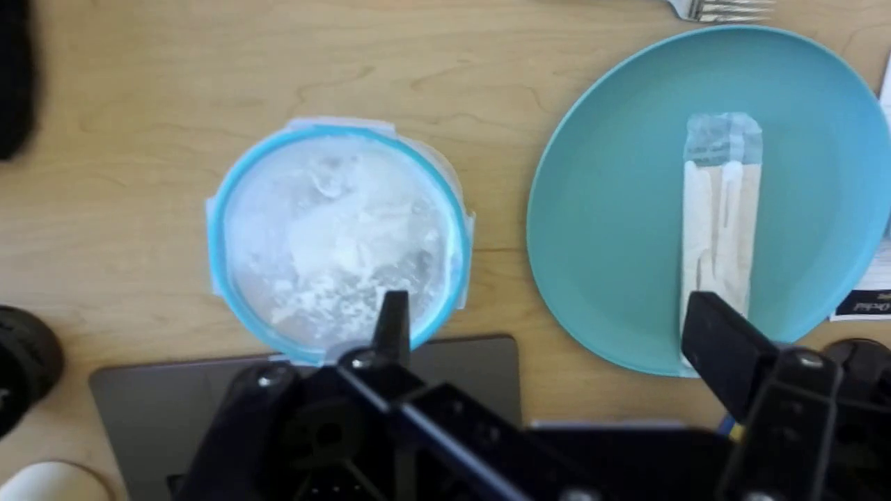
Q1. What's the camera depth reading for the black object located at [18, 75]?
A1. About 35.1cm.

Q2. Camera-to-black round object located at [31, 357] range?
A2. About 39.4cm.

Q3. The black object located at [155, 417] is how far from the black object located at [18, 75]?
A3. About 28.2cm.

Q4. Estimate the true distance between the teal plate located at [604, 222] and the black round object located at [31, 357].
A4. About 45.3cm.

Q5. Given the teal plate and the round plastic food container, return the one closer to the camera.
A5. The round plastic food container.

